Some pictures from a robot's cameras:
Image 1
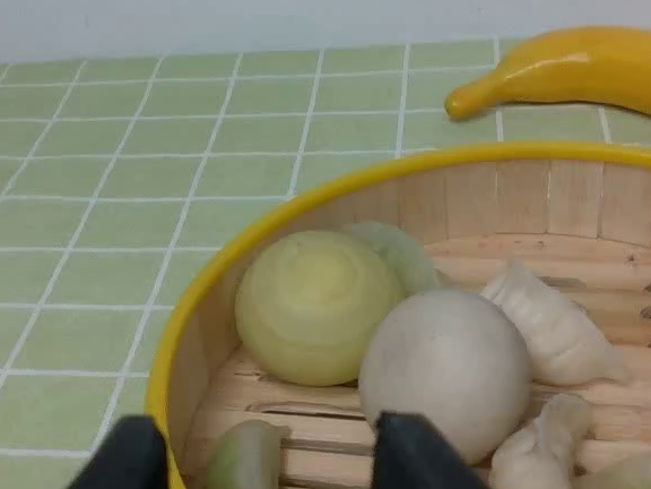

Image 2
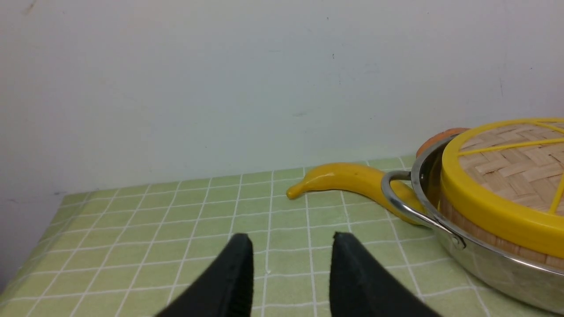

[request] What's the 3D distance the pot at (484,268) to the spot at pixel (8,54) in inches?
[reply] 24 inches
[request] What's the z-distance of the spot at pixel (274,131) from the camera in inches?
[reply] 23 inches
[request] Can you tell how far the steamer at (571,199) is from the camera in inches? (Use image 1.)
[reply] 15 inches
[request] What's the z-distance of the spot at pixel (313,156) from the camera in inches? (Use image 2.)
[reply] 23 inches
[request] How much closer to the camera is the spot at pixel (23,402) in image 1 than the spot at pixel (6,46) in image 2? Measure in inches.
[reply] 6 inches
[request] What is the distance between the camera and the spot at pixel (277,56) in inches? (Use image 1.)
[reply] 23 inches
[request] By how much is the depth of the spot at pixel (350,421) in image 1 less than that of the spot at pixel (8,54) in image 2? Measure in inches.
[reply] 8 inches
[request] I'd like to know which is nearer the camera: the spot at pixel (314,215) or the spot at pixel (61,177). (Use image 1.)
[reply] The spot at pixel (314,215)
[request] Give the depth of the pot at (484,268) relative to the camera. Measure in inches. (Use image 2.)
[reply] 13 inches
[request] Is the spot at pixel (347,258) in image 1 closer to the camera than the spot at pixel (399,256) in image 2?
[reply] Yes
